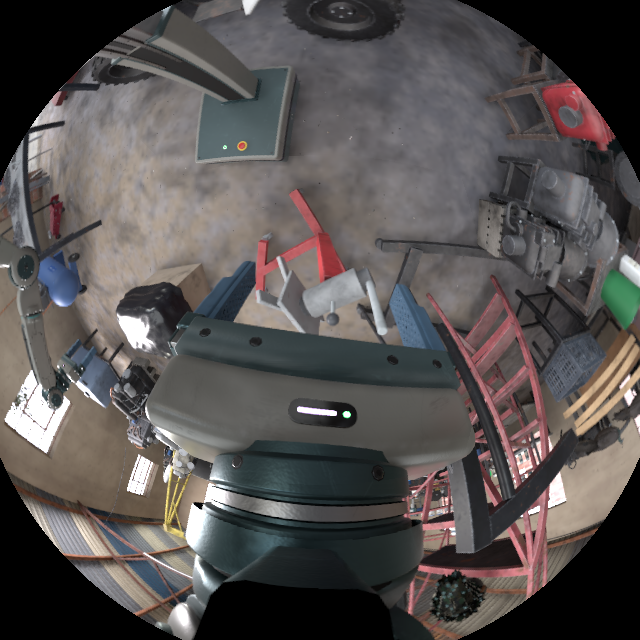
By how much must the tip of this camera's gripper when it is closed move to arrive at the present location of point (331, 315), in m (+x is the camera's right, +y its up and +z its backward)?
(0.020, -0.020, -0.289)

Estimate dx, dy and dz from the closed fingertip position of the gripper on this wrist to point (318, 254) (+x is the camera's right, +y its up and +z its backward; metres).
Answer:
(-0.010, 0.238, -0.667)

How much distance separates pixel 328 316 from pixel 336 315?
0.057 ft

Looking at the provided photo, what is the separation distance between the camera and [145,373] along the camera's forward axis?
7.059 feet

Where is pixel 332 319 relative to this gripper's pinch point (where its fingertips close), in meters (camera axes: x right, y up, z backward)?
(0.022, -0.029, -0.286)

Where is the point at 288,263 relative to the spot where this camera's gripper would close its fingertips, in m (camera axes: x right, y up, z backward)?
(-0.209, 0.338, -1.161)

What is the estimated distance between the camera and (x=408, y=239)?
3.809 ft

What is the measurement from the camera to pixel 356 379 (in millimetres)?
65

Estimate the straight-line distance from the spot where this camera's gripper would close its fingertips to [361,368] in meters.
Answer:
0.103

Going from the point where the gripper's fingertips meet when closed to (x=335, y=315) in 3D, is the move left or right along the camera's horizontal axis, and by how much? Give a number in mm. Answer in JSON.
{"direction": "right", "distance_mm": 29}

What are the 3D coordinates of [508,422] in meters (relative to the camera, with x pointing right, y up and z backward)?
(3.631, -1.974, -2.523)

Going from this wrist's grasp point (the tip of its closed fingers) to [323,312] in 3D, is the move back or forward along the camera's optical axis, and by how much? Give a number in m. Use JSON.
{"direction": "forward", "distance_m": 0.381}

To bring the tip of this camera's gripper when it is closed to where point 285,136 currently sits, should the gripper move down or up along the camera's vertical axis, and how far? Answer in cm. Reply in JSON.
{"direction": "up", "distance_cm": 83.4}

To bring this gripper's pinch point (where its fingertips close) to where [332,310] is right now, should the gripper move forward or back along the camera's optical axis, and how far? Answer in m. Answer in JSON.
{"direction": "forward", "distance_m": 0.318}

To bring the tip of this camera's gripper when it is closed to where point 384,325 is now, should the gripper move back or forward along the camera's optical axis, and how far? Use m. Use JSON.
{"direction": "forward", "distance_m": 0.193}

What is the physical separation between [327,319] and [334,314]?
1.9 centimetres

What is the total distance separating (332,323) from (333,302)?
75 mm

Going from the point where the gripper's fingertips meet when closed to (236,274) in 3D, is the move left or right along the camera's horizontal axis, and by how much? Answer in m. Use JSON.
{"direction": "left", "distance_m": 0.061}

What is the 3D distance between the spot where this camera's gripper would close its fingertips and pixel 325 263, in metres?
0.501

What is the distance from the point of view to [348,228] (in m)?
1.156
